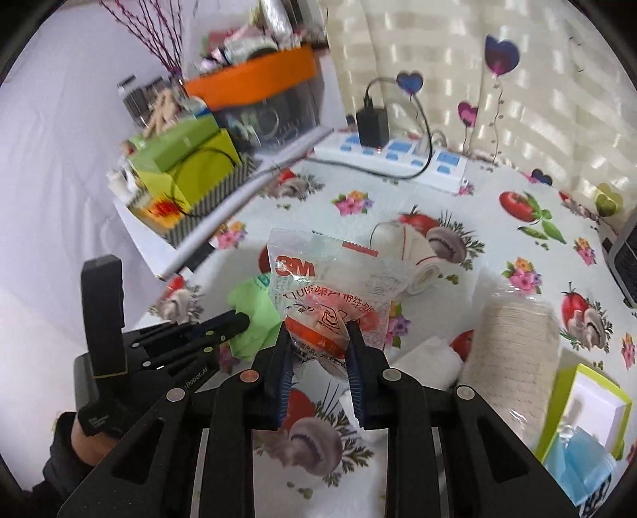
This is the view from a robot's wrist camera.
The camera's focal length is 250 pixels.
Is the spot at pixel (324, 174) further back in the scene than the spot at pixel (285, 259)?
Answer:
yep
How much farther from the camera is the spot at pixel (490, 196) than the spot at pixel (516, 314) (centimetres)?
Answer:
15.0 centimeters.
Say which is nearer to the lens: the spot at pixel (316, 70) or the spot at pixel (405, 242).
Answer:
The spot at pixel (405, 242), it seems.
Say the depth of the spot at pixel (172, 373). I need it in centimetres.
Answer:
Roughly 13.7 centimeters from the viewpoint.
Work out how far the spot at pixel (490, 196) is from the spot at pixel (316, 70). I need it in centimetres.
Answer:
Just about 41.4 centimeters.
